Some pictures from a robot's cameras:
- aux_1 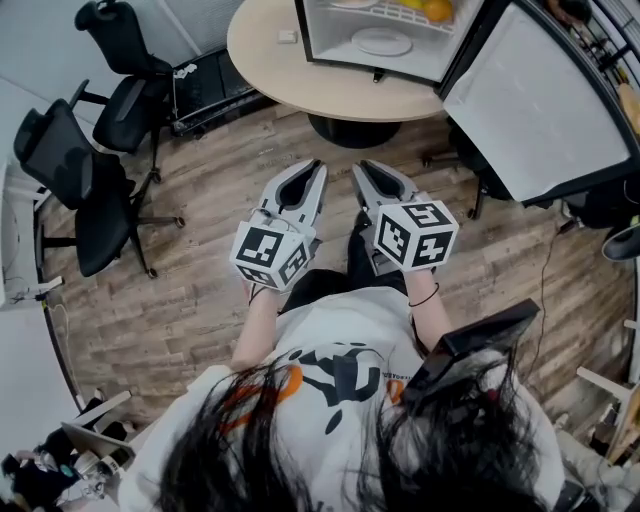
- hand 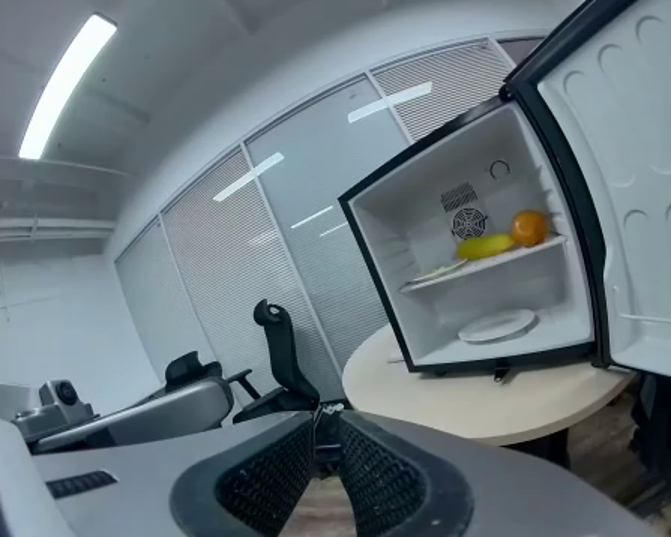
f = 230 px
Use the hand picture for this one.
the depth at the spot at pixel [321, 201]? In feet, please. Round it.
Close to 5 ft.
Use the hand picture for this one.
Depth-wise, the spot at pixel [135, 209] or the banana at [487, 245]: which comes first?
The banana at [487, 245], by the look of it.
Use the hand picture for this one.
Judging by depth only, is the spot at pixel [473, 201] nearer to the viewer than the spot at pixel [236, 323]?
yes
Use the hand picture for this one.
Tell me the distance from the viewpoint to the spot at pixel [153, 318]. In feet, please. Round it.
Estimated at 7 ft.
